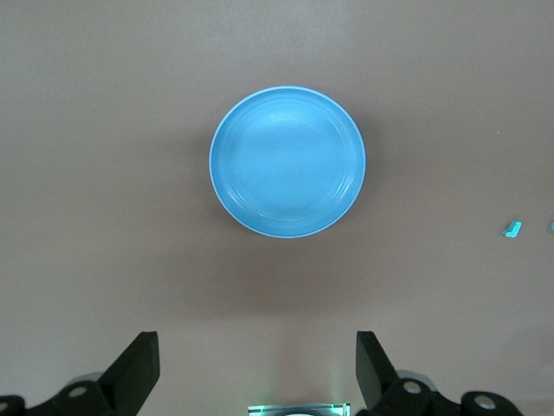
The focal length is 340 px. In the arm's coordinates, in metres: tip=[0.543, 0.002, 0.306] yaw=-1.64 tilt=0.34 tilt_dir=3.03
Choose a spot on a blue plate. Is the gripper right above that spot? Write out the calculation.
Blue plate: at (287, 161)
Spot straight below the gripper: (273, 163)
Gap right in the image ≈ 0.018 m
Gap up in the image ≈ 0.002 m
Image right, in the arm's axes = (cos(yaw), sin(yaw)) = (cos(-1.64), sin(-1.64)) = (-0.069, -0.998)
Image up, in the arm's axes = (-sin(yaw), cos(yaw)) = (0.998, -0.069)
Move = gap right × image right + gap up × image up = 0.018 × (-0.069, -0.998) + 0.002 × (0.998, -0.069) = (0.001, -0.018) m
New position = tip + move = (0.543, 0.002) + (0.001, -0.018) = (0.544, -0.016) m
Distance to move = √(0.001² + (-0.018)²) = 0.018 m
Lined up (within 0.02 m)? 0.018 < 0.02, so yes
